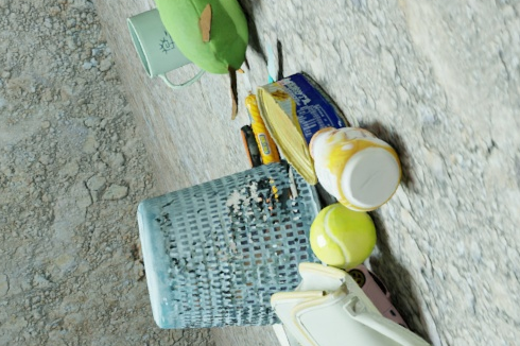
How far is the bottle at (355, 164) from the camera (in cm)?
83.8
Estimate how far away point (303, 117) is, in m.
0.94
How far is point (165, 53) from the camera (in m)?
1.27
